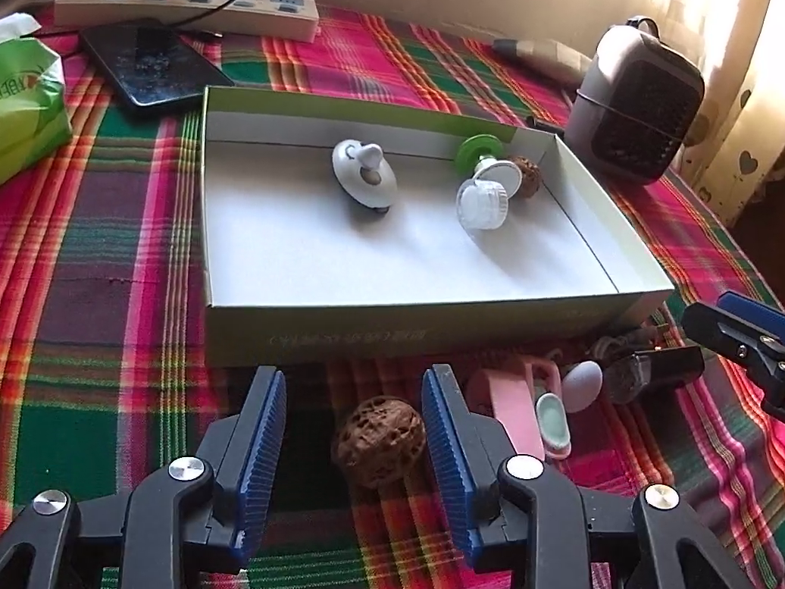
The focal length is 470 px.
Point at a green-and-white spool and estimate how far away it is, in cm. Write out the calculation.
Position in the image: (479, 152)
Edges: (459, 146), (523, 177)
Size in the image = √((523 − 459)² + (177 − 146)²) = 71 px
True size ≈ 4.3 cm
Distance from the camera = focal length × true size / size in the image = 470 × 4.3 / 71 = 28.5 cm
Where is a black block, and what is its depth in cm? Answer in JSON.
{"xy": [657, 371], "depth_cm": 18.3}
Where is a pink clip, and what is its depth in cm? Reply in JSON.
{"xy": [513, 405], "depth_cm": 15.7}
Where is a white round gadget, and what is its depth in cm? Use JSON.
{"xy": [365, 175], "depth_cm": 23.4}
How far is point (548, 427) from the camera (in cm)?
15.4
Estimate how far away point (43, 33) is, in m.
0.314
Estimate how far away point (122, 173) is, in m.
0.217
